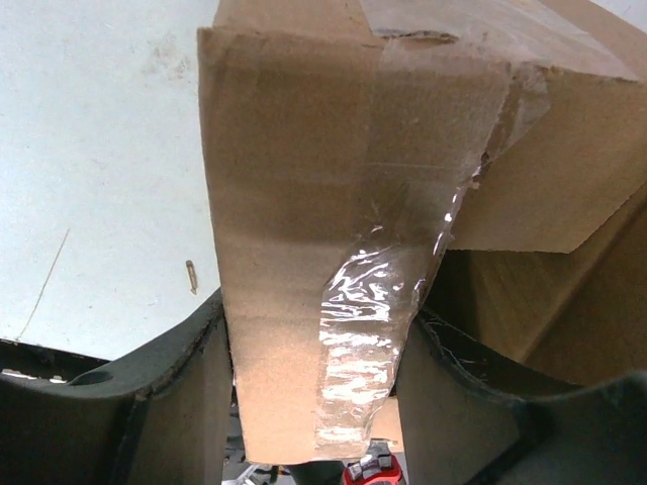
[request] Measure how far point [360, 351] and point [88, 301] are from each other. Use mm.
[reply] The vector from point [360, 351] to point [88, 301] has a length of 184 millimeters.
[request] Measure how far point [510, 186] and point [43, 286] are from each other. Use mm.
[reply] The vector from point [510, 186] to point [43, 286] has a length of 225 millimeters.
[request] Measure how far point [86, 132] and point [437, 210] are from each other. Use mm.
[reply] The vector from point [86, 132] to point [437, 210] has a length of 162 millimeters.
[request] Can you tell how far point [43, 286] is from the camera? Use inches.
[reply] The z-distance from the camera to point [43, 286] is 8.6 inches.
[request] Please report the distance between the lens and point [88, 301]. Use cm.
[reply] Along the camera's viewing axis, point [88, 301] is 24.2 centimeters out.
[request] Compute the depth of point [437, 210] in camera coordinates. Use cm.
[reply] Point [437, 210] appears at a camera distance of 8.9 centimeters.
